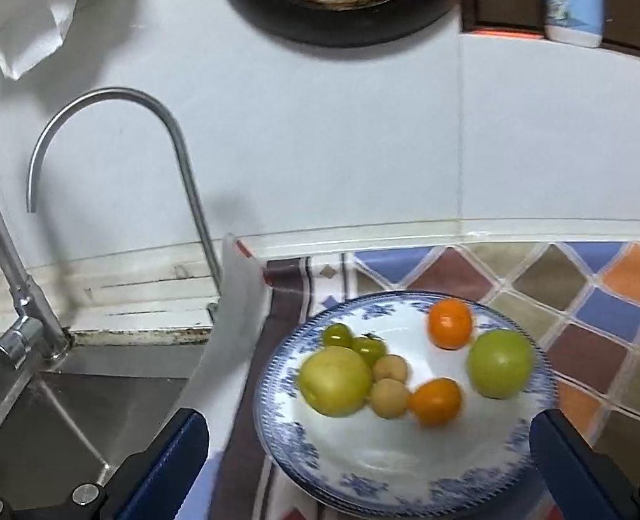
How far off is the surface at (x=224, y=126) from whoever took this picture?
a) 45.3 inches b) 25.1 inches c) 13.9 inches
c)
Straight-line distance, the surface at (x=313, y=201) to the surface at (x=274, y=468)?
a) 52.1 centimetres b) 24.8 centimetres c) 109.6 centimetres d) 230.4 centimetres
b)
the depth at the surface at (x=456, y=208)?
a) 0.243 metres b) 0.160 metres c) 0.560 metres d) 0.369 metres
d)
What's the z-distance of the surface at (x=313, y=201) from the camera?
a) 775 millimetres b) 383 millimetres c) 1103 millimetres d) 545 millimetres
b)
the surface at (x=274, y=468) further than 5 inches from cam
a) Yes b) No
a)
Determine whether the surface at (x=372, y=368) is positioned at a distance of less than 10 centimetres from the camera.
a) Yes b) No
b)
